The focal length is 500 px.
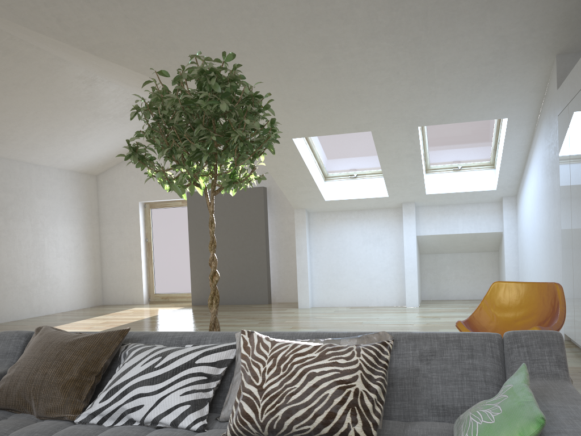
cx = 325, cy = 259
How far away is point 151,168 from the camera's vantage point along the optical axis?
247cm

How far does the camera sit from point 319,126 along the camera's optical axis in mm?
6356

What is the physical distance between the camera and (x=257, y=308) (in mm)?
8980

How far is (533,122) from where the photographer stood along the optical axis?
19.9 feet

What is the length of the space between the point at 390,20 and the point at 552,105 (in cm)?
195

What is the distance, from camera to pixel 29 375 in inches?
79.7

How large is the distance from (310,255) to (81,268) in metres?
4.90

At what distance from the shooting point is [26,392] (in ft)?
6.57

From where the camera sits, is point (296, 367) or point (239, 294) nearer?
point (296, 367)

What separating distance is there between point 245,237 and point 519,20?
6.29 metres

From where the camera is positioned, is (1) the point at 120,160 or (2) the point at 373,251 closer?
(2) the point at 373,251

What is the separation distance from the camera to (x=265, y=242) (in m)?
9.58

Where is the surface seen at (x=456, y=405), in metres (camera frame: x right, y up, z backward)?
(0.47, -0.52, -1.79)

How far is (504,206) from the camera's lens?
7.88 meters

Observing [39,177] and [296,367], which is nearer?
[296,367]

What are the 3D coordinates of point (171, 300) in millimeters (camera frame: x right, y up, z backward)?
(-3263, -850, -10651)

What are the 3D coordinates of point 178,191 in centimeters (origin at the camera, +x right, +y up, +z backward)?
(-70, 33, -242)

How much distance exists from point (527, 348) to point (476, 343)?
177mm

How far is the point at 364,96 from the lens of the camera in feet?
18.9

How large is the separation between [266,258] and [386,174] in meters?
3.23

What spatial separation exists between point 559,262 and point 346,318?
3.06 m

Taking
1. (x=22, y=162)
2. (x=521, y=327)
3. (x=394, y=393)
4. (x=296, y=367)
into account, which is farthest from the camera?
(x=22, y=162)

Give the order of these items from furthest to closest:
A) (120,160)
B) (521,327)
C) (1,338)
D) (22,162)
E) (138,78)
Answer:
(120,160), (22,162), (138,78), (521,327), (1,338)
